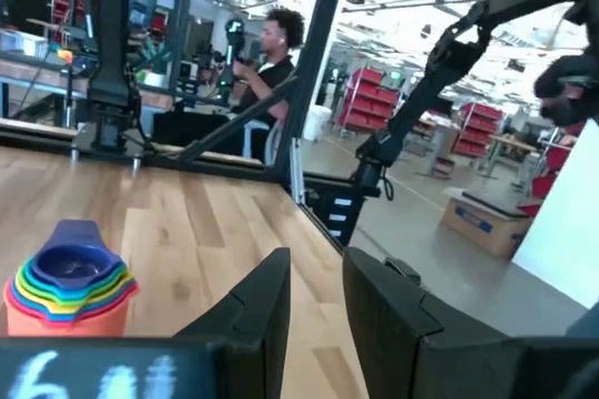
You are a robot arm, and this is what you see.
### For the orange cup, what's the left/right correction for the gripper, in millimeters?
Best guess: 144 mm left.

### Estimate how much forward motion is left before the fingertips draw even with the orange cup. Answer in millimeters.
Around 119 mm to go.

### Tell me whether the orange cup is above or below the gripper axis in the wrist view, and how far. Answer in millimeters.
Target offset 119 mm down.

